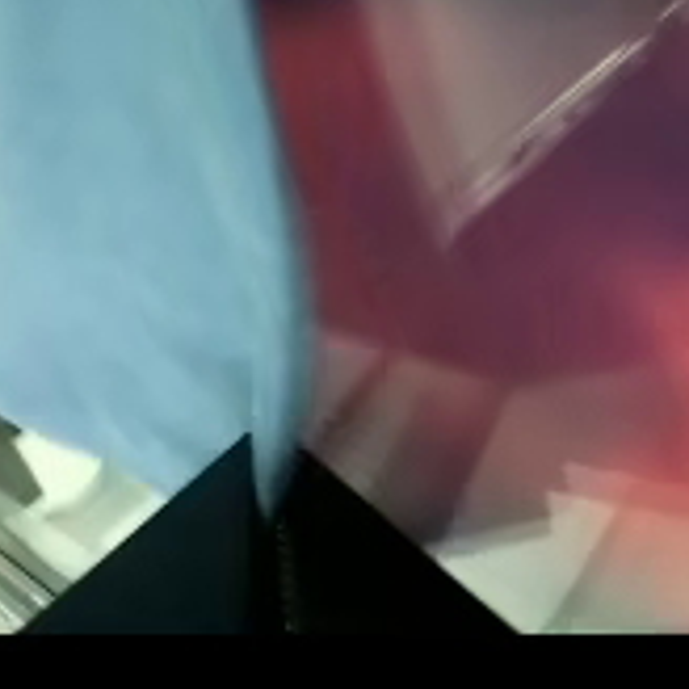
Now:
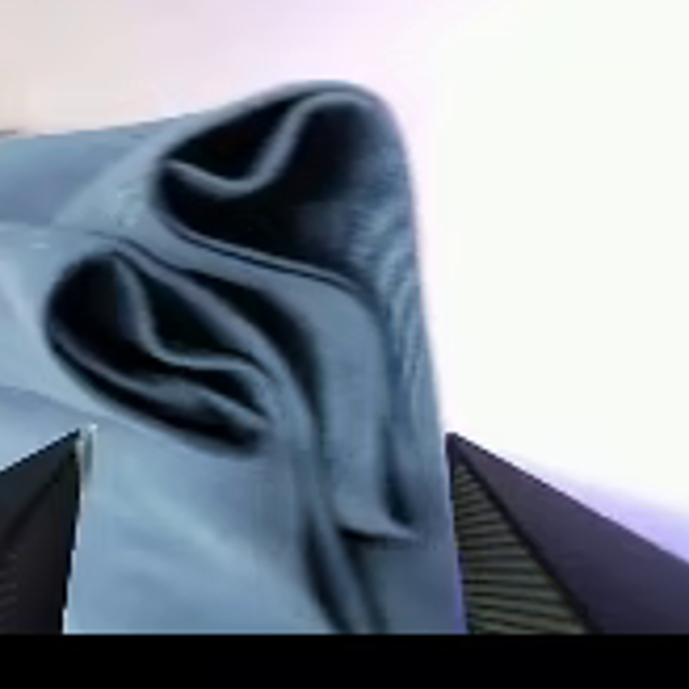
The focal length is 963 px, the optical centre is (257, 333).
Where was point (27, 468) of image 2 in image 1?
on the gripper
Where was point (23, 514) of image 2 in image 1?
on the gripper
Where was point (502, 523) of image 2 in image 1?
on the gripper
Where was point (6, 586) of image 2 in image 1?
on the gripper
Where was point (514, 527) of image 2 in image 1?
on the gripper
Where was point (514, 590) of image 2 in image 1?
on the gripper
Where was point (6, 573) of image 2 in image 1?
on the gripper
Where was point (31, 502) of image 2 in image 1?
on the gripper
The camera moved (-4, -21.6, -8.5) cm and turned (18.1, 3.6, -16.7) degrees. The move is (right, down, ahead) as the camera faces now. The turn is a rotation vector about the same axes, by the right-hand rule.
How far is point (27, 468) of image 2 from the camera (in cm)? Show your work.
Same point in image 1: it moves with the camera, so can't triangulate
Depth ≈ 17.3 cm
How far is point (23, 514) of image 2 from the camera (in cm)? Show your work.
Same point in image 1: it moves with the camera, so can't triangulate
Depth ≈ 15.7 cm
